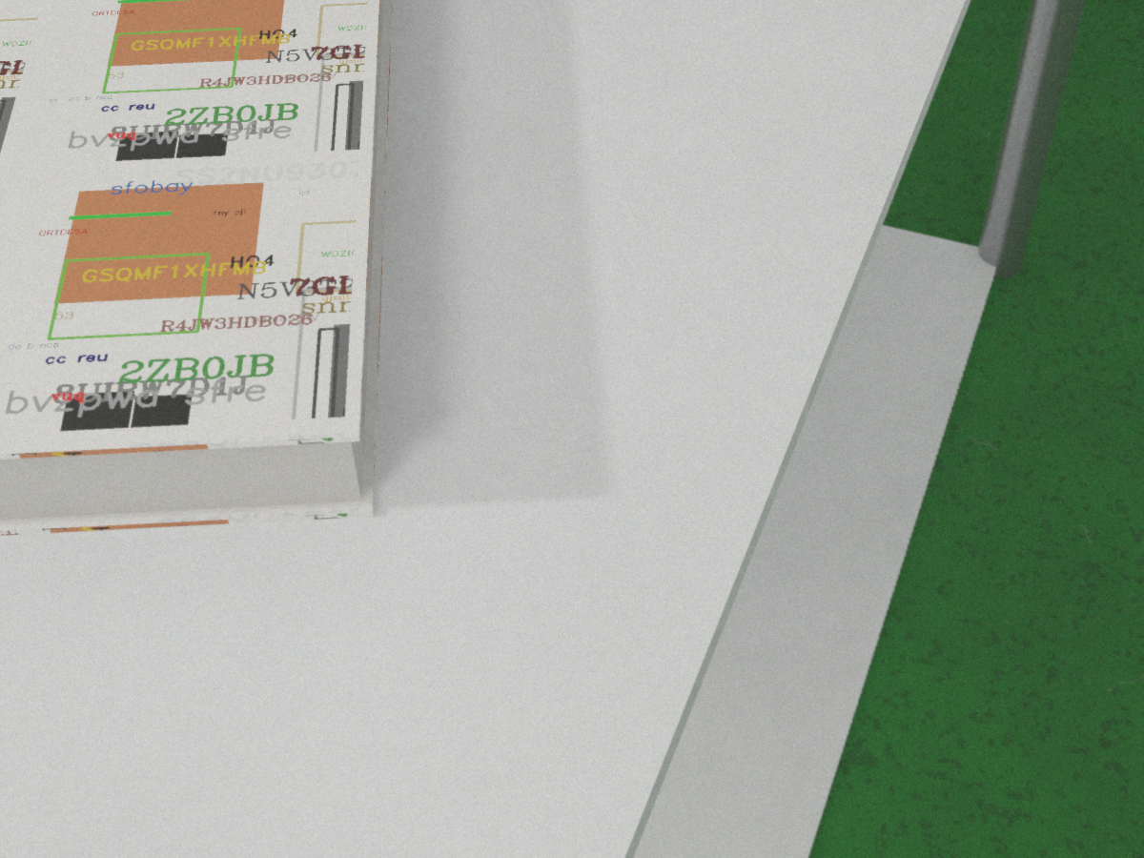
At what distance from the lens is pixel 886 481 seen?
2.055 ft

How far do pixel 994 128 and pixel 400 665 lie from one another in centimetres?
62.3

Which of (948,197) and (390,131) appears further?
(948,197)

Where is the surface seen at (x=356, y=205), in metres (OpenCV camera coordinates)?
(-0.031, -0.033, 0.245)

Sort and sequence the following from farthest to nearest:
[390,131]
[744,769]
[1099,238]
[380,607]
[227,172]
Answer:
[1099,238], [744,769], [390,131], [227,172], [380,607]

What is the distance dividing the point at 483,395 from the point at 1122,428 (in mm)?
464

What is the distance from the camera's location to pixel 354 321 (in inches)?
9.03

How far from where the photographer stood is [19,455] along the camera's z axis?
0.215 m

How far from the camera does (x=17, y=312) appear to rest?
0.232 meters

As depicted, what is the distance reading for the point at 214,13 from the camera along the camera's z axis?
10.95 inches

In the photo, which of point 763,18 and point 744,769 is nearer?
point 763,18

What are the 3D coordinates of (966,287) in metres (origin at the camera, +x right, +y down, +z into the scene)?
(0.162, -0.058, 0.695)

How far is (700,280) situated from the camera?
25.7cm

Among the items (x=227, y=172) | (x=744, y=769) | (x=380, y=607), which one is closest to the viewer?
(x=380, y=607)

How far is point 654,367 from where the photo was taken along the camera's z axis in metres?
0.245

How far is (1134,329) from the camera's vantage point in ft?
2.245

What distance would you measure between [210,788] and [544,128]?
0.426ft

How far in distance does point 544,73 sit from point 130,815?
150mm

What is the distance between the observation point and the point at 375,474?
0.233m

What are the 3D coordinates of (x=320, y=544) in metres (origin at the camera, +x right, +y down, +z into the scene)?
(-0.033, 0.015, 0.225)

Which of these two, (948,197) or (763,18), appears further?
(948,197)

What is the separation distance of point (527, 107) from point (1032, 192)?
0.433 metres

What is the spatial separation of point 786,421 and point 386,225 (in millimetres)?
73
